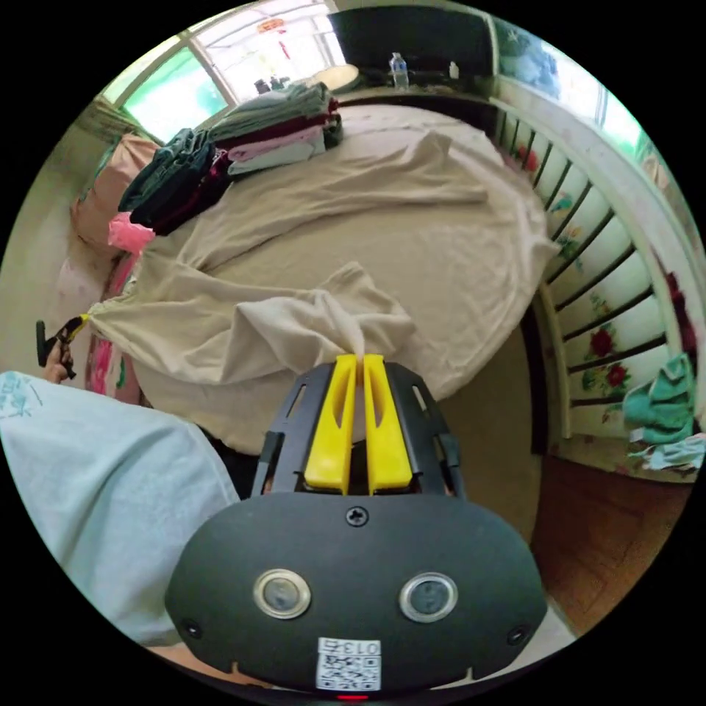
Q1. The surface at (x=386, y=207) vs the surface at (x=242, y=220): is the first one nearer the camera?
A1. Yes

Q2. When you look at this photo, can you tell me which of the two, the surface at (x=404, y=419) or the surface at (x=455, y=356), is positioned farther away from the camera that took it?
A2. The surface at (x=455, y=356)

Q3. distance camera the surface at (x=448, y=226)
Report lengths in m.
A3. 0.274 m

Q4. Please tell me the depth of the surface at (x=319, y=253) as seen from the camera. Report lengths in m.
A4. 0.308 m

